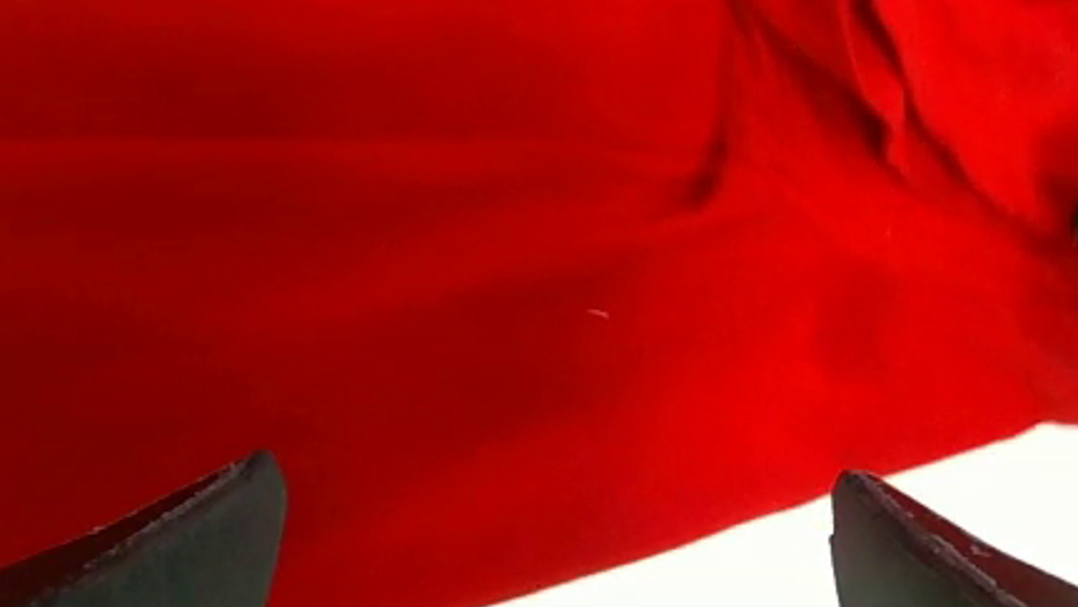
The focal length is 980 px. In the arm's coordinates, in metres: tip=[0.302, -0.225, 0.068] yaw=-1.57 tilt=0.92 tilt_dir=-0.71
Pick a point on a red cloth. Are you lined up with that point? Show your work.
Red cloth: pixel (582, 158)
Spot straight below the gripper: (393, 414)
Gap right in the image ≈ 0.043 m
Gap up in the image ≈ 0.048 m
Image right, in the arm's axes = (cos(yaw), sin(yaw)) = (cos(-1.57), sin(-1.57)) = (0.001, -1.000)
Image up, in the arm's axes = (-sin(yaw), cos(yaw)) = (1.000, 0.001)
Move = gap right · image right + gap up · image up = 0.043 · (0.001, -1.000) + 0.048 · (1.000, 0.001) = (0.048, -0.043) m
Goal = tip + move = (0.302, -0.225) + (0.048, -0.043) = (0.350, -0.268) m
Distance to move = √(0.048² + (-0.043)²) = 0.064 m
Lined up (within 0.02 m)? 0.064 ≥ 0.02, so no
